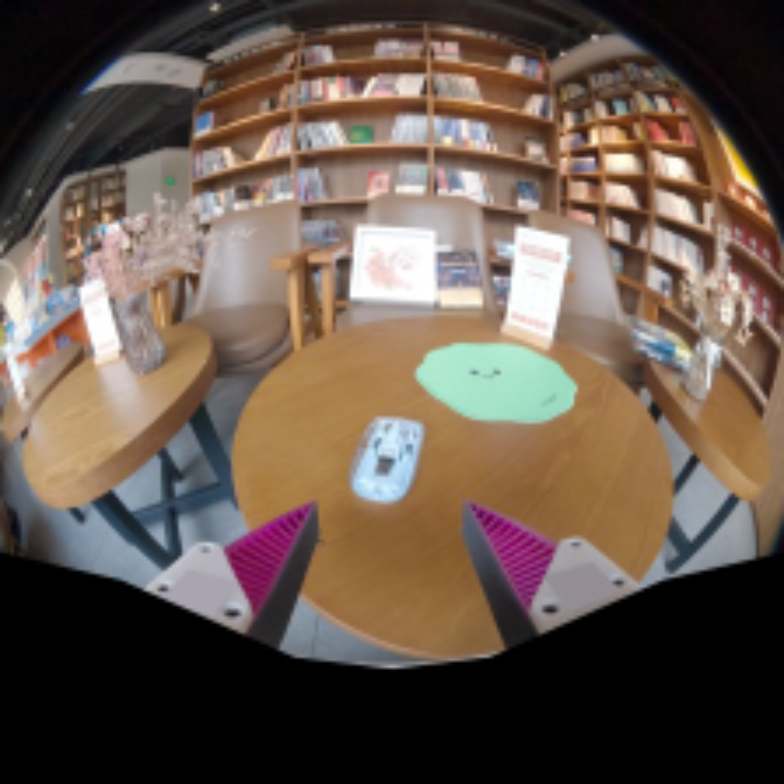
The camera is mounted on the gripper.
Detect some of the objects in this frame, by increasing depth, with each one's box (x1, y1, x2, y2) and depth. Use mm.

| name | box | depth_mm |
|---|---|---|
| mint green mouse pad | [416, 343, 578, 424] | 430 |
| white sign with wooden base | [500, 228, 570, 350] | 488 |
| book | [438, 248, 483, 308] | 1006 |
| white framed picture | [350, 224, 438, 304] | 1014 |
| brown leather chair | [528, 210, 644, 392] | 1015 |
| brown leather chair | [364, 192, 497, 315] | 1033 |
| brown leather chair | [186, 203, 308, 374] | 1065 |
| book | [350, 126, 374, 144] | 1543 |
| book | [396, 164, 427, 196] | 1598 |
| book | [518, 178, 539, 210] | 1667 |
| book | [368, 172, 388, 196] | 1769 |
| book | [490, 273, 511, 312] | 1833 |

